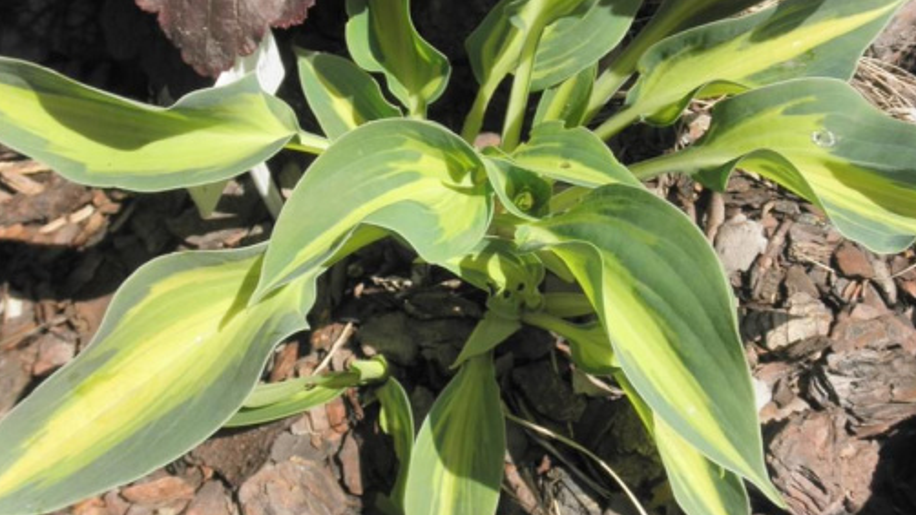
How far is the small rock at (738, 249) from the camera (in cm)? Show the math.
Edge pixels: (724, 222), (748, 270)
True size ≈ 2.5 cm
Apparent size = √((748 - 724)² + (270 - 222)²) = 54 px
Focal length ≈ 920 px
Distance from the camera = focal length × true size / apparent size = 920 × 2.5 / 54 = 42.6 cm
